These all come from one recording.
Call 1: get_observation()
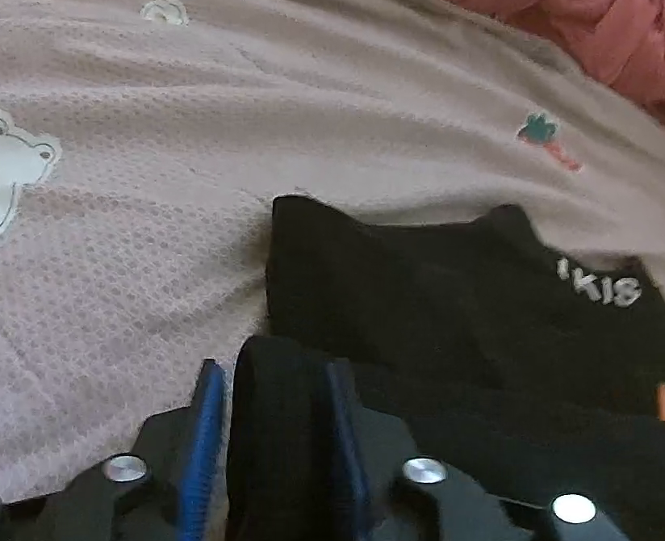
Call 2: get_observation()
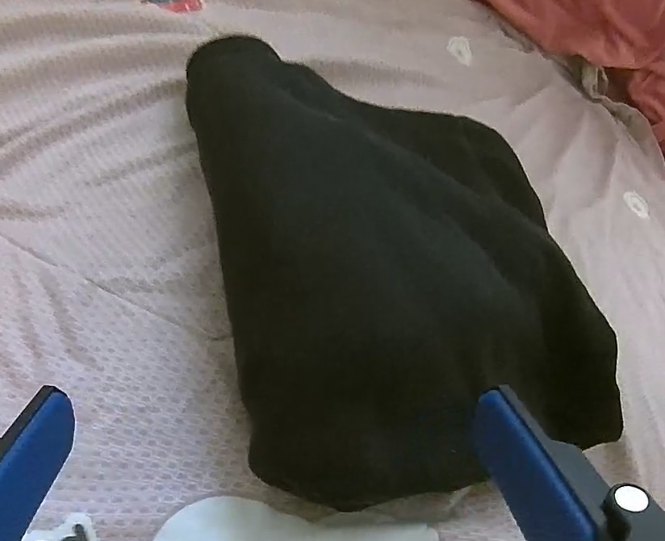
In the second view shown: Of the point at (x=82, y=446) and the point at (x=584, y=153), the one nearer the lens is the point at (x=82, y=446).
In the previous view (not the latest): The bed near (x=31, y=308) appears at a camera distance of 154 millimeters.
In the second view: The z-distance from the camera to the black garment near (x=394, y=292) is 177 millimeters.
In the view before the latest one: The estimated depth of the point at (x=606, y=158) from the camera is 423 millimeters.
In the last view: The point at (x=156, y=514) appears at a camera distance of 151 millimeters.
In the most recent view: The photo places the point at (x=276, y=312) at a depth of 171 millimeters.
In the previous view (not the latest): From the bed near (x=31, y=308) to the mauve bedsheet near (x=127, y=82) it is 140 millimeters.
